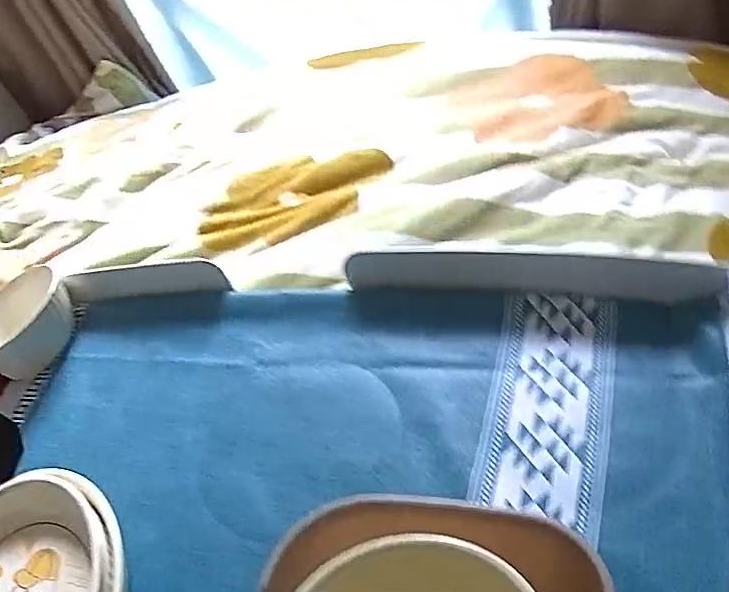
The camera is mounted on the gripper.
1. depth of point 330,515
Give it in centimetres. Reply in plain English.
That's 25.0 cm.
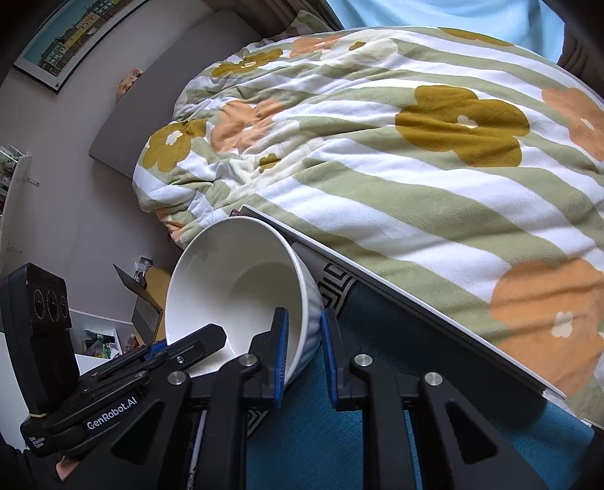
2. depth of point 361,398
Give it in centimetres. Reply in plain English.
That's 6.5 cm.
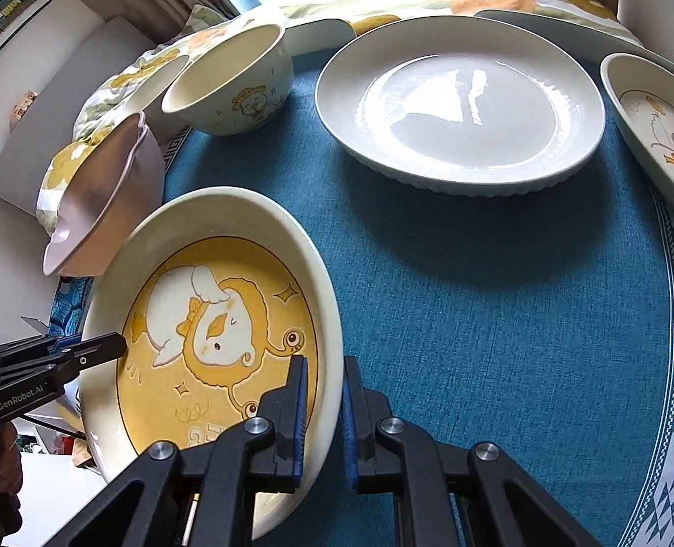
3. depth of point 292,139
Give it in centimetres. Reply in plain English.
That's 21.1 cm.
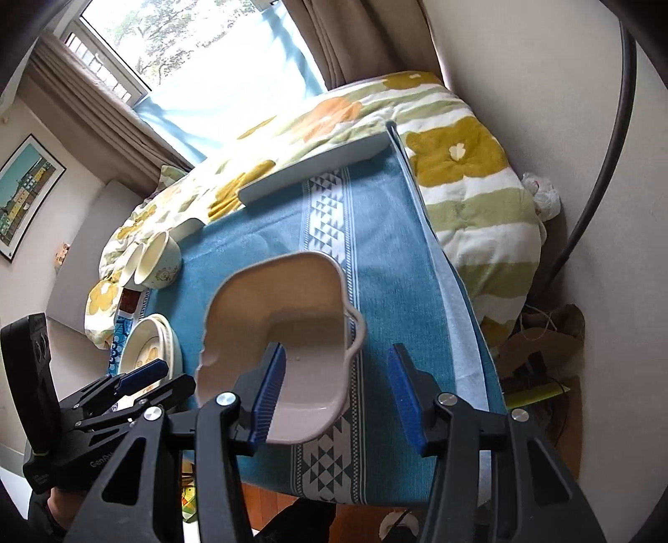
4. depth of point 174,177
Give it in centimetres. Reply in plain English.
That's 144.9 cm.
